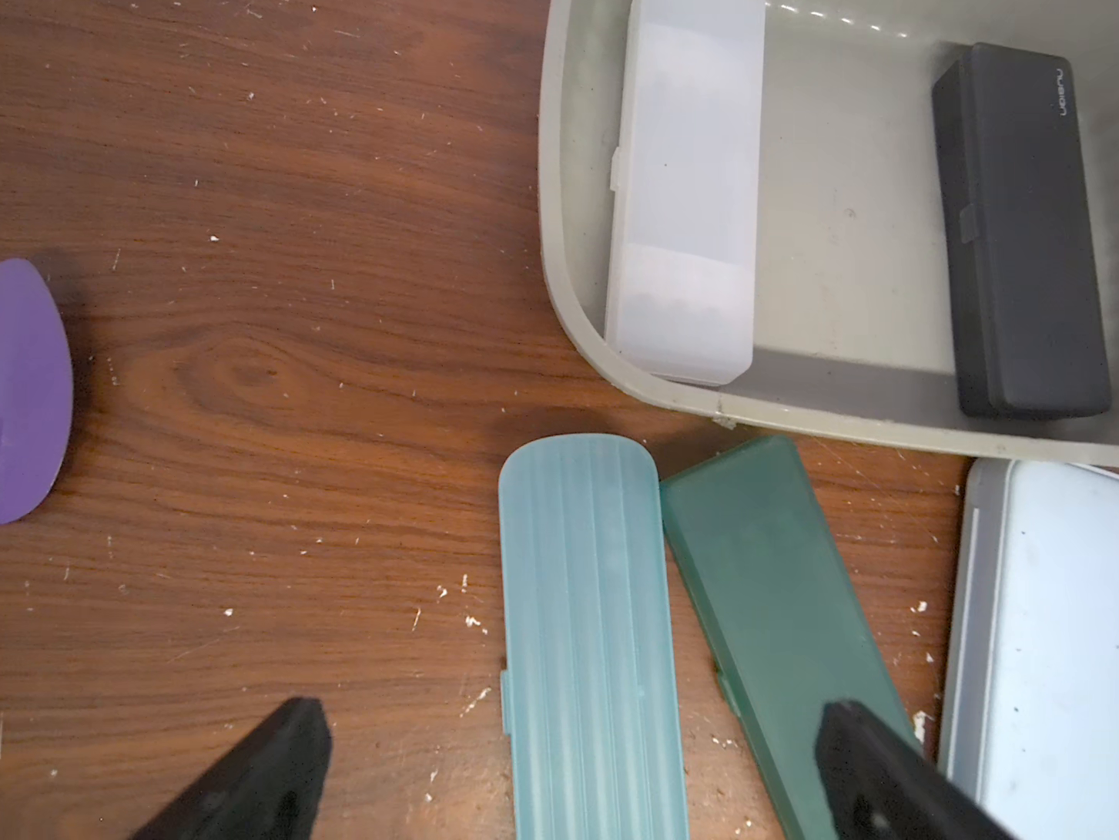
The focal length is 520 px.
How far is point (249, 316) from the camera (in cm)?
24.3
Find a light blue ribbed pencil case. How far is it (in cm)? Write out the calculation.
Position in the image: (589, 697)
Opposite edges: (507, 648), (671, 633)
Apparent span = sqrt((671 - 507)^2 + (648 - 633)^2) = 165 px
True span: about 7.4 cm
Distance = focal length * true span / apparent span = 520 * 7.4 / 165 = 23.3 cm
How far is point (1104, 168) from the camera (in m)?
0.319
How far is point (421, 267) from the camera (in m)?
0.259
